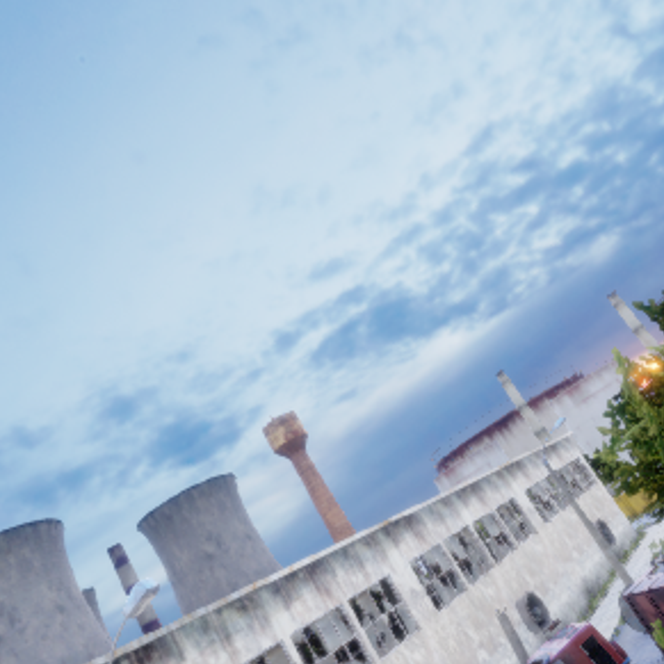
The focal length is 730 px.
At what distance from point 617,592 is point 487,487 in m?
10.4

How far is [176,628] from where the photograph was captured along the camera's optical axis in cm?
2214

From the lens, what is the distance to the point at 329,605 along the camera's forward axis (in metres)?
28.2

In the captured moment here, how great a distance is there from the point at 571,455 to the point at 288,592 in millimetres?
41143

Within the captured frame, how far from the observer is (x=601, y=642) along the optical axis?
2498cm

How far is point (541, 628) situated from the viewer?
3800 cm

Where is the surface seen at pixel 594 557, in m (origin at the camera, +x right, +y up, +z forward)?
(18.11, -15.90, 51.25)

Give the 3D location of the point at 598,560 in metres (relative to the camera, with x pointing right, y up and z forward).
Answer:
(18.55, -16.17, 51.61)

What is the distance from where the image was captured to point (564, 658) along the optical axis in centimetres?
2470

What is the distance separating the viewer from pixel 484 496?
4458 centimetres

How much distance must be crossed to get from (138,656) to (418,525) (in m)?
18.8

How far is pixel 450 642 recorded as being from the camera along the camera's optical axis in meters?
32.5

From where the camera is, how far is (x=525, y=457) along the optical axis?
177 ft

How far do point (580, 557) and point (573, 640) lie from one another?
26.4 meters

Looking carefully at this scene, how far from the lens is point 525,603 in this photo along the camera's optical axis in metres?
38.4

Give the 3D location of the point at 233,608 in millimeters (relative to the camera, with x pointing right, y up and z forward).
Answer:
(-3388, -9476, 24563)
